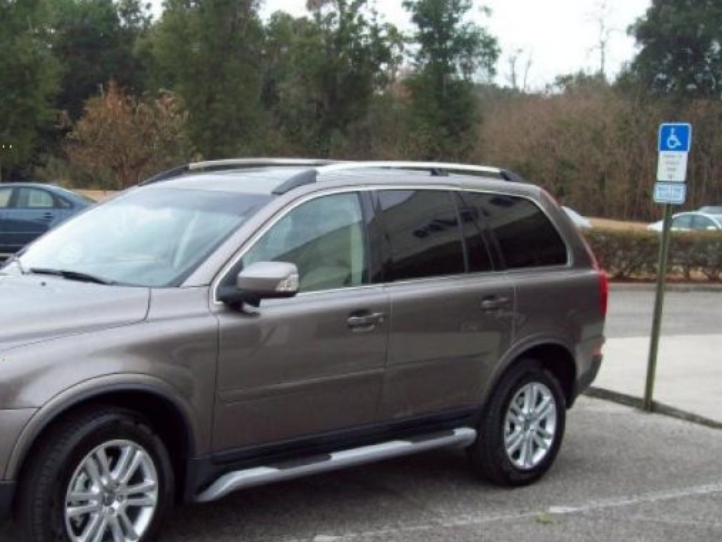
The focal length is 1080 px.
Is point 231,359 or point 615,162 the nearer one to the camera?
point 231,359

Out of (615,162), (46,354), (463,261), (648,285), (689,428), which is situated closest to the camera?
(46,354)

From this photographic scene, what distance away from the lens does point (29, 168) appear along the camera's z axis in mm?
55781

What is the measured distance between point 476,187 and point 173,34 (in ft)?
139

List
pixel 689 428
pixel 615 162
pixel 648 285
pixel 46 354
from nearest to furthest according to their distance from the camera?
pixel 46 354 < pixel 689 428 < pixel 648 285 < pixel 615 162

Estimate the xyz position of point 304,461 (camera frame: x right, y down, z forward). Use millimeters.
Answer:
(-286, 956, 5374)

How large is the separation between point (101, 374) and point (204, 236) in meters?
1.12

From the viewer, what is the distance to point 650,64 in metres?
61.4

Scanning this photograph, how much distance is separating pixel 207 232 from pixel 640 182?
38.7 meters

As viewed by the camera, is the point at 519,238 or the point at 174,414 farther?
the point at 519,238

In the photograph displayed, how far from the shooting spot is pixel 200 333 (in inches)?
195

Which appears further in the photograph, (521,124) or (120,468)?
(521,124)

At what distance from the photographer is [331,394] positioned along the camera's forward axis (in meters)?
5.48

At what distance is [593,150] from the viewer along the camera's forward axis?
42.9 meters

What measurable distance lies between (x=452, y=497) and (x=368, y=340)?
1.31 metres

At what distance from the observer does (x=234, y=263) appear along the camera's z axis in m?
5.24

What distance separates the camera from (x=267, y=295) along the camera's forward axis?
5.02 meters

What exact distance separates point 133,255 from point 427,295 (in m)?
1.64

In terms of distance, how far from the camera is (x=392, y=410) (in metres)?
5.84

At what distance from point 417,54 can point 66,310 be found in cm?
4481

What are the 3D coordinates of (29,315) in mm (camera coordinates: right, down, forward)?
(-1462, 194, 4655)

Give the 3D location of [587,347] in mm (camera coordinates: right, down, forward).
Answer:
(1461, 499, 7099)

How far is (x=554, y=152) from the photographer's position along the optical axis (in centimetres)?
4419
